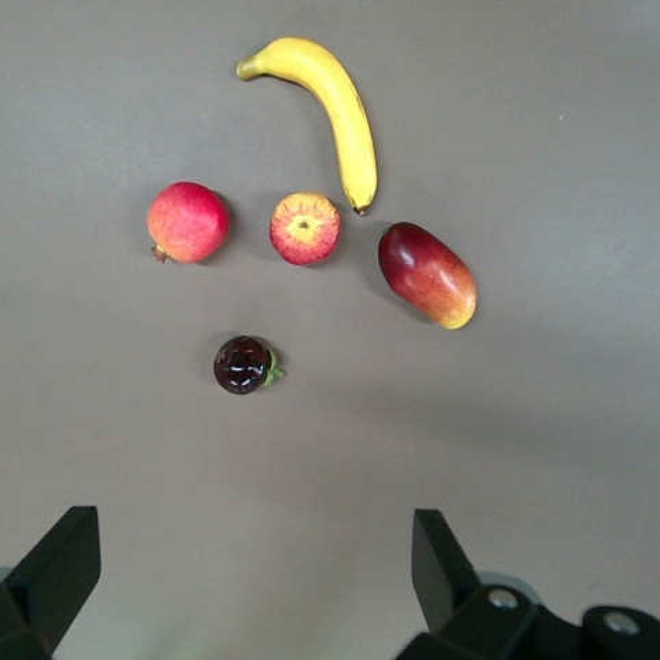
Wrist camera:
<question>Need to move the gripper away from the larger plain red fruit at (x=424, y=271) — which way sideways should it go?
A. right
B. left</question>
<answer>B.</answer>
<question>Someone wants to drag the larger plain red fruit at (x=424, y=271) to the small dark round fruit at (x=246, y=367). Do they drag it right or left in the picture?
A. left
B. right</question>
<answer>A.</answer>
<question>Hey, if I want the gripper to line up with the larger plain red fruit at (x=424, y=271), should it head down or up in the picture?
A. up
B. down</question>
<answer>A.</answer>
